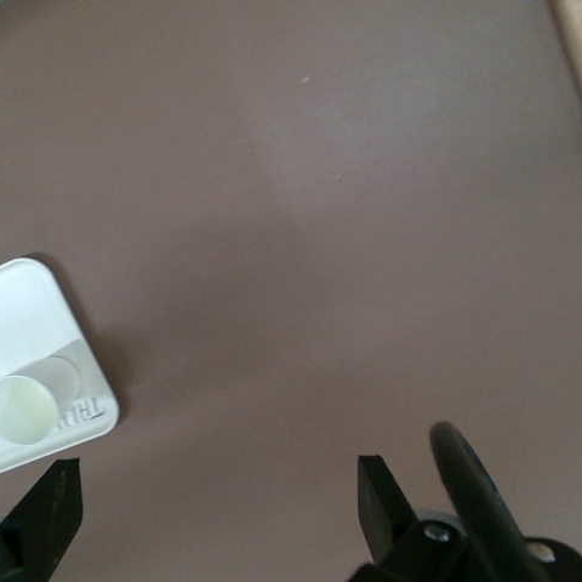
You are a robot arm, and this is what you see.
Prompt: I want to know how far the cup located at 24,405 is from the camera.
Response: About 0.469 m.

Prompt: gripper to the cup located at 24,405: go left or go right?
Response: Left.

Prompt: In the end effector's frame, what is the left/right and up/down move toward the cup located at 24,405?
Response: 0.213 m left, 0.088 m down.

